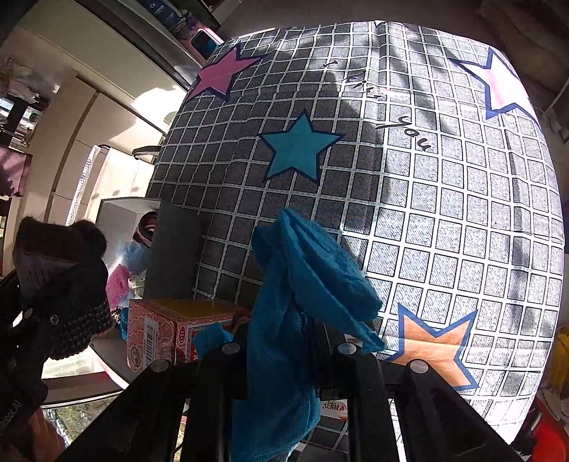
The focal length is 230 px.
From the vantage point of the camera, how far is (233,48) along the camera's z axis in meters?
0.472

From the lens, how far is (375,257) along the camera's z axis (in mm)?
263

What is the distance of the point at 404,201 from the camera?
10.39 inches

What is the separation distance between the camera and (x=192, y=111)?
0.445 meters

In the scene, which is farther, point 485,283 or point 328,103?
point 328,103

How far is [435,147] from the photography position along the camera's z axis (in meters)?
0.260

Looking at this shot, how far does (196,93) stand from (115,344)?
1.889 ft

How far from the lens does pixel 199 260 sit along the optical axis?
35.1 centimetres

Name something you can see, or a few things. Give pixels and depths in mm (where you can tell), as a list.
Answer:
- crumpled blue cloth [305,288]: 96 mm
- sock [59,257]
- red patterned carton [166,325]: 167 mm

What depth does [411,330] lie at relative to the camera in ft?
0.745

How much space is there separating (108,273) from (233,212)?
30.3cm

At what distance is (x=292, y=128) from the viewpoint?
0.347 meters

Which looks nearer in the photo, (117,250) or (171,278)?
(171,278)

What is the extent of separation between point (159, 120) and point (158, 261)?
1297 mm

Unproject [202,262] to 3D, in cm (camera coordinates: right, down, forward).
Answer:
(-12.8, 4.8, 34.8)

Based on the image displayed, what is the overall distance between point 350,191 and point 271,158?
0.132m

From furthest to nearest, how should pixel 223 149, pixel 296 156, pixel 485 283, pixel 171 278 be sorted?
pixel 223 149 → pixel 296 156 → pixel 171 278 → pixel 485 283

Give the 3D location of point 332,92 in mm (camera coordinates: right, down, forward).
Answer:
(78, -231, 333)
